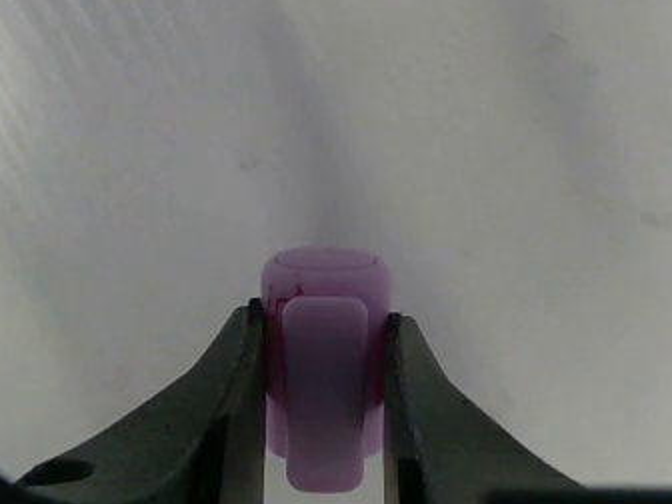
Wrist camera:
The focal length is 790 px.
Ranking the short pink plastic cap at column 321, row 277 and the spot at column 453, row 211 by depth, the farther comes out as the spot at column 453, row 211.
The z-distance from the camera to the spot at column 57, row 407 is 20 cm.
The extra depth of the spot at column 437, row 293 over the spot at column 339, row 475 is 6 cm.
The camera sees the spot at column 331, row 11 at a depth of 18 cm.
